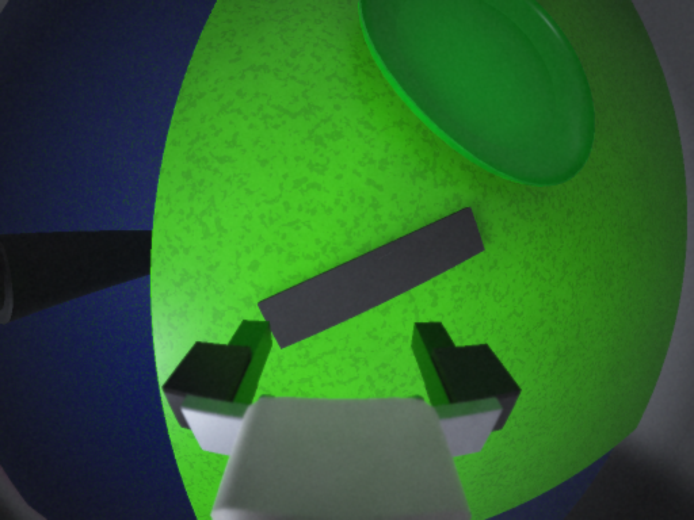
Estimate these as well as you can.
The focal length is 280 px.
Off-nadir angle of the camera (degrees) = 10 deg
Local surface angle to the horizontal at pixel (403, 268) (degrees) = 0 deg
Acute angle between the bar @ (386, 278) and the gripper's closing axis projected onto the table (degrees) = 24 deg
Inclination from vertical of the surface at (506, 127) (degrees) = 90 deg
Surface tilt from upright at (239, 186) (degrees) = 90 deg
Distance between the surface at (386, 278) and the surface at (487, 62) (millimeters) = 203mm
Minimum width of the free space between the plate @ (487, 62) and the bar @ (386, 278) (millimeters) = 28mm
